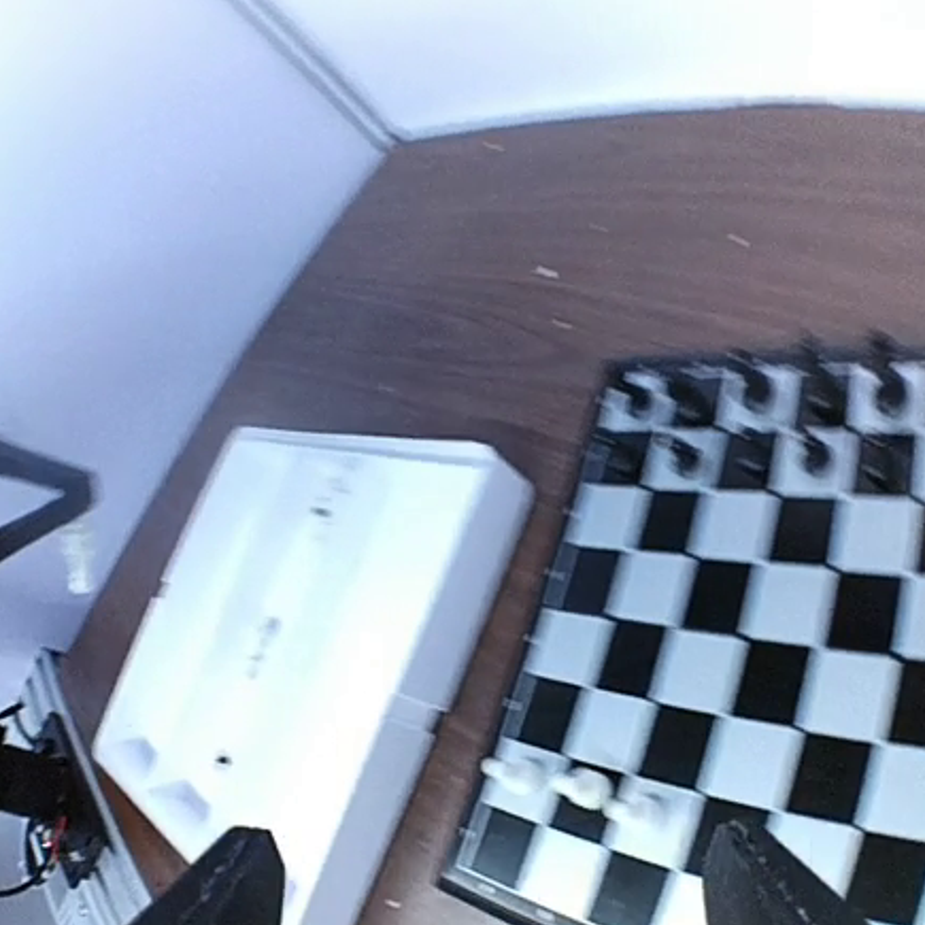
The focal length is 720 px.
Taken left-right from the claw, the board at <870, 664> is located 14.1 cm to the right.
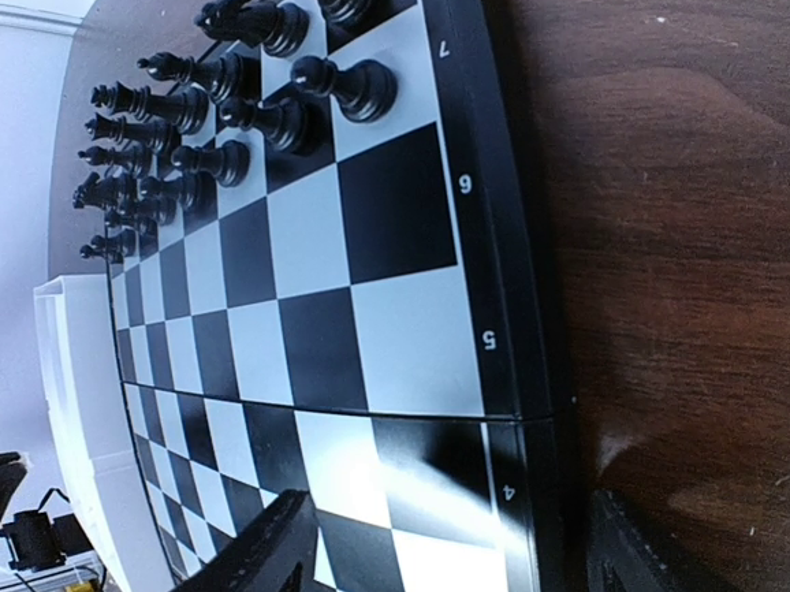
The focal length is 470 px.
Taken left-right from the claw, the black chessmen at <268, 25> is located 5.2 cm to the left.
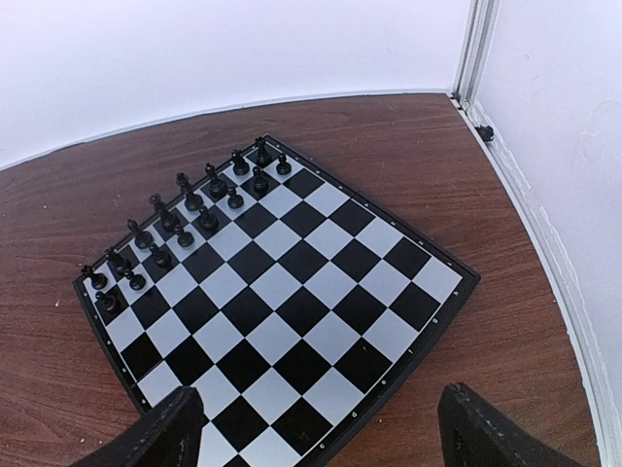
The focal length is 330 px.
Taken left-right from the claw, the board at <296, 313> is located 1.7 cm to the left.
